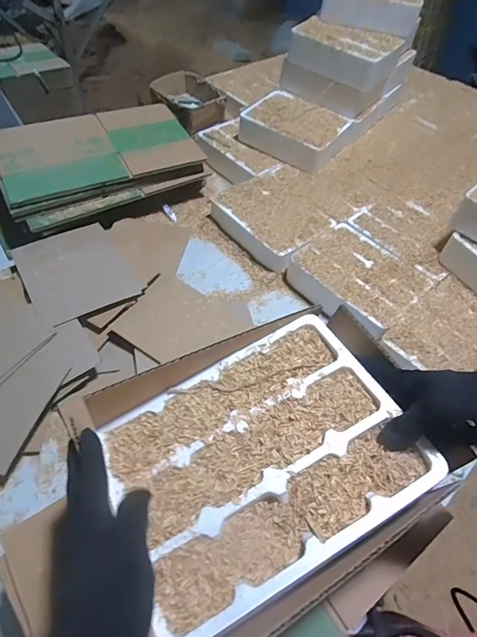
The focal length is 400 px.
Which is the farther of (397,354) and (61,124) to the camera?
(61,124)

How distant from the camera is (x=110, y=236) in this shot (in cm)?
84.6

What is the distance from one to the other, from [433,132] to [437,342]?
2.480ft

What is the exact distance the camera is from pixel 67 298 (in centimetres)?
72.8

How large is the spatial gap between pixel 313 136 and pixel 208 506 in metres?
0.905

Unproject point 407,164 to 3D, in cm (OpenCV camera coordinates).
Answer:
(44.3, -40.1, 103.9)

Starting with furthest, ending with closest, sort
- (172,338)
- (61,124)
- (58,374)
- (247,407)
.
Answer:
(61,124) → (172,338) → (58,374) → (247,407)

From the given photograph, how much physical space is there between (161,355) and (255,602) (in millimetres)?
467

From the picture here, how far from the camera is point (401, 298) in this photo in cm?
76.8

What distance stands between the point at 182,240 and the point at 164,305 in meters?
0.210

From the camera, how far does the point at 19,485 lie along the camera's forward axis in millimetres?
592

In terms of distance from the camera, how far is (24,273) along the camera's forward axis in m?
0.761

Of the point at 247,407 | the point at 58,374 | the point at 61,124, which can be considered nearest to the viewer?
the point at 247,407

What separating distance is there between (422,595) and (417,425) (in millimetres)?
1199

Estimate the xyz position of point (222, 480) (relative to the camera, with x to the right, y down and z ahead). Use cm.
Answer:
(-1.3, 13.1, 32.0)

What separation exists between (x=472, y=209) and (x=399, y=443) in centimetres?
61.9

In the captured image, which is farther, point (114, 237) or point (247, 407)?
point (114, 237)

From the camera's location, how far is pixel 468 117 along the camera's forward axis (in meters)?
1.211

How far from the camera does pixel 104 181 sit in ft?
2.725

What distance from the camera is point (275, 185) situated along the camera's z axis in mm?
950

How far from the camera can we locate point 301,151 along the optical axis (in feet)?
3.205

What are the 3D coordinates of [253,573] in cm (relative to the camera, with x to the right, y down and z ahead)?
(1.1, 18.3, 28.6)

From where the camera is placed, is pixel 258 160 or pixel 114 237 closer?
pixel 114 237
